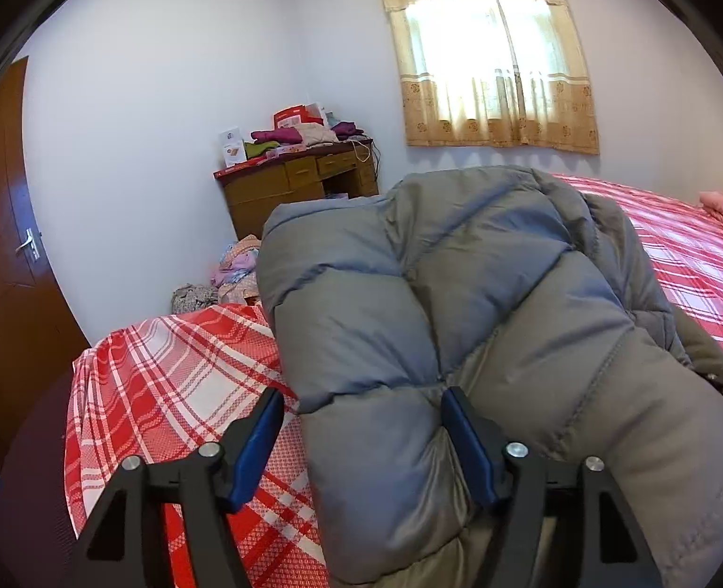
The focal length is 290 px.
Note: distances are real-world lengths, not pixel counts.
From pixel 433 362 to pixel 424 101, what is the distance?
2390mm

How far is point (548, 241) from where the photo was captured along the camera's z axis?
0.14 metres

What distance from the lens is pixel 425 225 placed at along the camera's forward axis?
16.8 centimetres

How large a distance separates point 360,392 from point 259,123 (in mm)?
2408

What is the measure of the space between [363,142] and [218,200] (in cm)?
129.1

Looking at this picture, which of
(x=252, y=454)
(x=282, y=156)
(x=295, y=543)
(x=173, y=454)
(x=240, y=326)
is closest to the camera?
(x=252, y=454)

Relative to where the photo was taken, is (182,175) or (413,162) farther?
(413,162)

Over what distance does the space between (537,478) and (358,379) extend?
76mm

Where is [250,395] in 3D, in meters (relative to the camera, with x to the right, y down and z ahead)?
(-0.087, 0.078, 0.204)

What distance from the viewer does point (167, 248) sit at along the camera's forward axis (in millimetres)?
1459

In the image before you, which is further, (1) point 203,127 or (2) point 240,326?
(1) point 203,127

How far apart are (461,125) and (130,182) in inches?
88.59

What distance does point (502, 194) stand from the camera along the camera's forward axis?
0.534 feet

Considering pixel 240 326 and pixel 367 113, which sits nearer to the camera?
pixel 240 326

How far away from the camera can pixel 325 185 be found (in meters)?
2.21

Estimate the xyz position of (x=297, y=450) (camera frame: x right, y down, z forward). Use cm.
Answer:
(-4.0, 9.7, 15.9)

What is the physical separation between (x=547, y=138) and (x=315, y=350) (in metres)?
2.30

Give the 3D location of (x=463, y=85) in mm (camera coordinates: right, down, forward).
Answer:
(754, -1579, 1680)

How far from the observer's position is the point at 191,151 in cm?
147.9

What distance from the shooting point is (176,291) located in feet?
4.98

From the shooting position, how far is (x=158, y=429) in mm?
183

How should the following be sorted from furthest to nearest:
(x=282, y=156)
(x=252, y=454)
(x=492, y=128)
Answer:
1. (x=492, y=128)
2. (x=282, y=156)
3. (x=252, y=454)

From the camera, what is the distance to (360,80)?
2.08m
